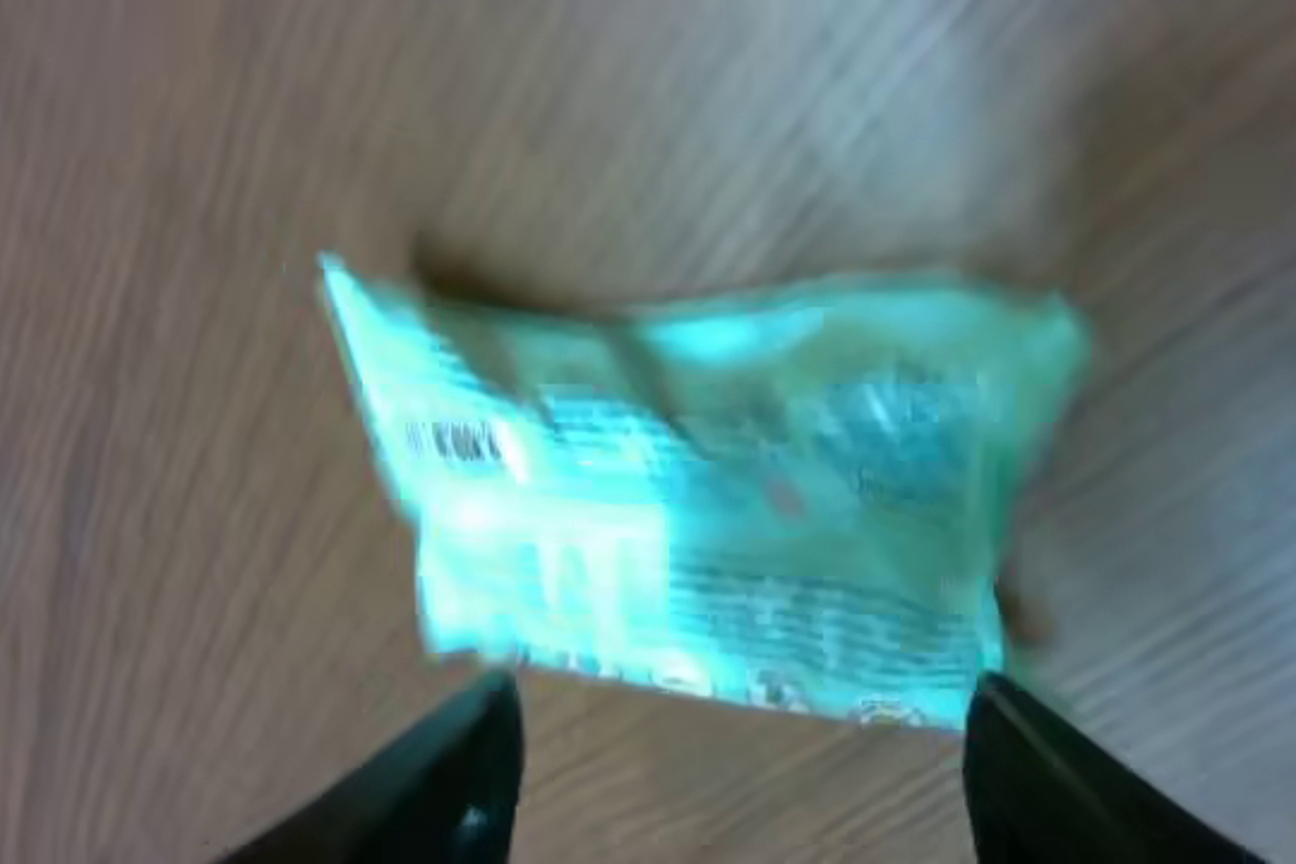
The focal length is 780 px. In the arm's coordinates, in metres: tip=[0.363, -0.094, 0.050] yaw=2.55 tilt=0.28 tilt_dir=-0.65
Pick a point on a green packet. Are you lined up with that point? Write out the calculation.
Green packet: at (706, 478)
Going straight down, the gripper lands at: (813, 528)
Gap right in the picture ≈ -0.019 m
Gap up in the picture ≈ 0.007 m
Picture right, in the arm's axes = (cos(yaw), sin(yaw)) = (cos(2.55), sin(2.55)) = (-0.830, 0.558)
Picture up, in the arm's axes = (-sin(yaw), cos(yaw)) = (-0.558, -0.830)
Move = gap right * picture right + gap up * picture up = -0.019 * (-0.830, 0.558) + 0.007 * (-0.558, -0.830) = (0.012, -0.016) m
Target = tip + move = (0.363, -0.094) + (0.012, -0.016) = (0.375, -0.110) m
Distance to move = sqrt(0.012^2 + (-0.016)^2) = 0.02000 m
Lined up (within 0.02 m)? 0.02000 >= 0.02, so no
